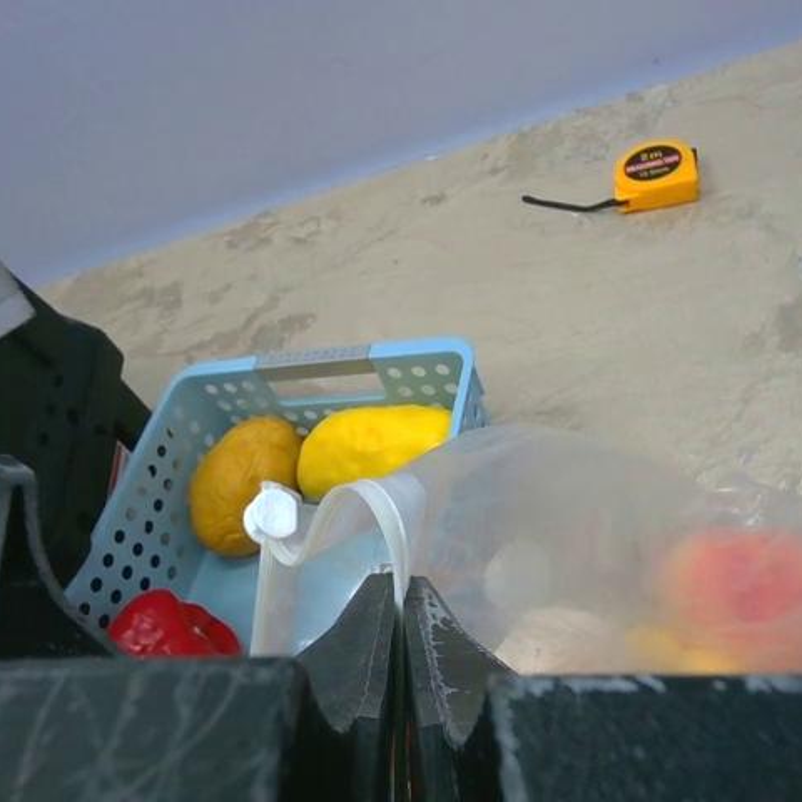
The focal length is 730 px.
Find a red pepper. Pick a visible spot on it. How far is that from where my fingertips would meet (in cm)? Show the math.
Where the fingertips would meet: pixel (399, 589), depth ≈ 14.6 cm
Red pepper: pixel (164, 627), depth ≈ 36.8 cm
Forward = object depth - fingertip depth = 36.8 - 14.6 = 22.2 cm
Right of the fingertips ≈ -12.3 cm
Down from the fingertips ≈ 7.4 cm
Total distance = √(forward² + right² + down²) = √(22.2² + (-12.3)² + 7.4²) = 26.4 cm
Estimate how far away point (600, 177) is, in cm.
55.9
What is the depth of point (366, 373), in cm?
42.4
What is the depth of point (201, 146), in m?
0.707
